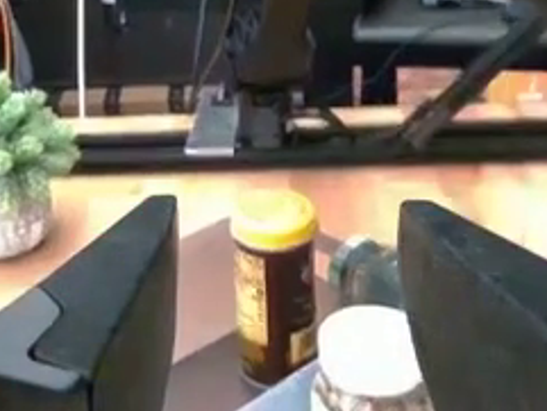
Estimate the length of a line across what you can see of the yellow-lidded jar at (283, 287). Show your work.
Physical size ~ 4.4 cm
Opposite edges: (234, 287), (312, 287)
Apparent size = 312 - 234 = 78 px
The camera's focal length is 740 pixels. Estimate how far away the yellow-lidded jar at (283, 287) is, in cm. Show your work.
Depth = focal length * physical size / apparent size = 740 * 4.4 / 78 = 41.7 cm
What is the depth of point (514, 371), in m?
0.073
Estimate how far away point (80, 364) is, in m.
0.061
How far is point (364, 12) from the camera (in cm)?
106.5
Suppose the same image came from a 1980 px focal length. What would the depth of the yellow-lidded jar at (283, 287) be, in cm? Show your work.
Depth = focal length * physical size / apparent size = 1980 * 4.4 / 78 = 111.7 cm
